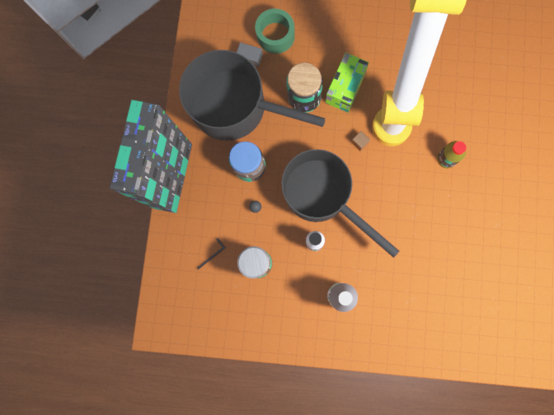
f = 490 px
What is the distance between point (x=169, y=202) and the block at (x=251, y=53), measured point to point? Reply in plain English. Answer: They're about 0.45 m apart.
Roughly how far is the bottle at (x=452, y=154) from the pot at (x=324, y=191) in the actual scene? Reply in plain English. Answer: Around 0.33 m.
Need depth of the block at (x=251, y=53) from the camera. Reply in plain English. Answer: It's roughly 1.28 m from the lens.
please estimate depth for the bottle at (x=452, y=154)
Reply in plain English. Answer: It's about 1.15 m away.
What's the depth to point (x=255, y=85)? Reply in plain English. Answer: Roughly 1.30 m.
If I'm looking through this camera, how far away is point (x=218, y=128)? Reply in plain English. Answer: I'd estimate 1.17 m.
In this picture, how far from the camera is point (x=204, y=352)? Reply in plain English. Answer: It's about 1.21 m away.
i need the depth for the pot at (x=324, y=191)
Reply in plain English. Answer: Approximately 1.25 m.
